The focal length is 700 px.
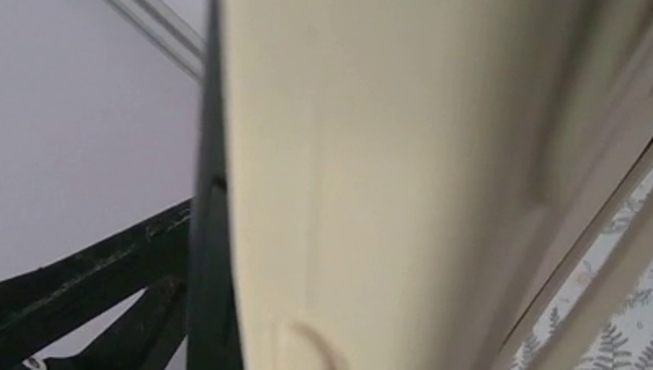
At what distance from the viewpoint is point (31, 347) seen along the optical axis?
0.421 feet

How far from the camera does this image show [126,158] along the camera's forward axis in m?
0.722

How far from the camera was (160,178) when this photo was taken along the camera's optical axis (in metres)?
0.741

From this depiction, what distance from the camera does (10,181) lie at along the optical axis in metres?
0.666

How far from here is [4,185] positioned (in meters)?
0.662

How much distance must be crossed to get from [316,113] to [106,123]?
69.3 cm

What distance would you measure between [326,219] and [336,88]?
0.011 metres

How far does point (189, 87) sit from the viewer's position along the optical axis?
75.9 centimetres

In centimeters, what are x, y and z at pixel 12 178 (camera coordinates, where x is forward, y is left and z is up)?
(66.7, 28.6, 0.4)

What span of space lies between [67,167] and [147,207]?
0.086 m

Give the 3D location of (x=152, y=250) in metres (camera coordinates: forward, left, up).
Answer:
(0.130, 0.032, -0.012)

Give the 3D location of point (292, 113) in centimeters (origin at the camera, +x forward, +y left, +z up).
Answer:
(5.6, 0.3, 0.5)

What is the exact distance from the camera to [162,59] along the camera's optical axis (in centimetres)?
74.2

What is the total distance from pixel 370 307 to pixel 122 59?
0.703 meters

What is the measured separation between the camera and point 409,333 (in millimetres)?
59

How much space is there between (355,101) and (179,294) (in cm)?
10.6

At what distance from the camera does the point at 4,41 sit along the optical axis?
66.3cm
